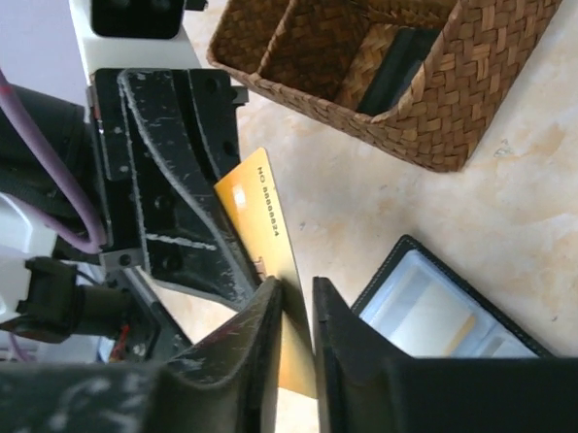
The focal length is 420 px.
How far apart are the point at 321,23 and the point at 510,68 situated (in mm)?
156

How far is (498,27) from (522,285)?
0.141 meters

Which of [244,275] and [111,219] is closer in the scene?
[244,275]

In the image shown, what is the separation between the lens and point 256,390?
69 mm

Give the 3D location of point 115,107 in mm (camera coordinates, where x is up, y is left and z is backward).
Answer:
(49, 78, -194)

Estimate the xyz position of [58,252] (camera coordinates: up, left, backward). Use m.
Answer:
(-0.028, 0.175, -0.327)

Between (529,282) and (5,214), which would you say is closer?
(529,282)

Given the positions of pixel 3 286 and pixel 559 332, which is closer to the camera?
pixel 559 332

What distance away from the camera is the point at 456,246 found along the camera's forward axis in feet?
0.839

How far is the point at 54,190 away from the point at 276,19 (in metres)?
0.276

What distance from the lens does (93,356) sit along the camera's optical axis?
0.601m

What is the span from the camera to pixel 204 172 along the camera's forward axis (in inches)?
7.48

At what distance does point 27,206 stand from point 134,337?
0.924ft

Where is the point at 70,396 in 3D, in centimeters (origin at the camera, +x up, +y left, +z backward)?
(-1.4, 1.6, -3.2)

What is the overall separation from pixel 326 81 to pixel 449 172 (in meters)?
0.145

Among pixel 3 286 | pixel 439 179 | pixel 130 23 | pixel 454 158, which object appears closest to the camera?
pixel 130 23

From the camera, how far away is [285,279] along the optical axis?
145 millimetres

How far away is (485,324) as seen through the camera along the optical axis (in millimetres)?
222

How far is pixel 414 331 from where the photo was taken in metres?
0.251

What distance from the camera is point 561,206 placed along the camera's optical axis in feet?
0.712

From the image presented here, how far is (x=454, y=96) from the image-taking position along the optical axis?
0.749 ft

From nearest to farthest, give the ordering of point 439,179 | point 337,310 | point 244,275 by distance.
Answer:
1. point 337,310
2. point 244,275
3. point 439,179

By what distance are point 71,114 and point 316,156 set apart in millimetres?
193
